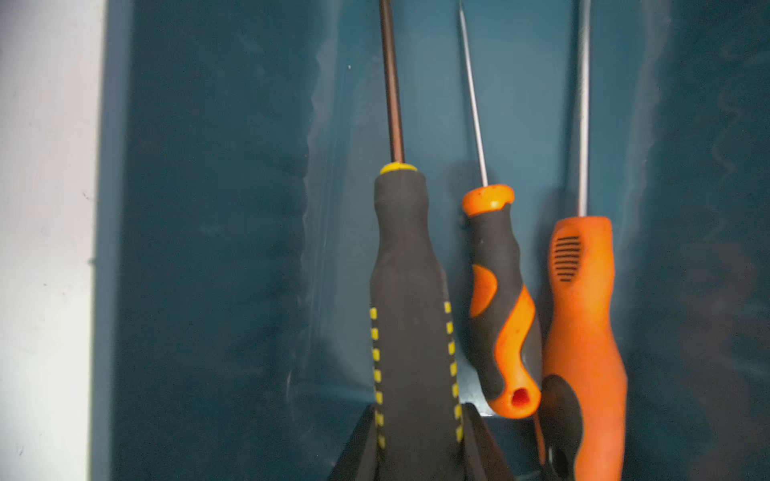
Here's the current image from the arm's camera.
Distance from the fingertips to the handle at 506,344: 1.6 in.
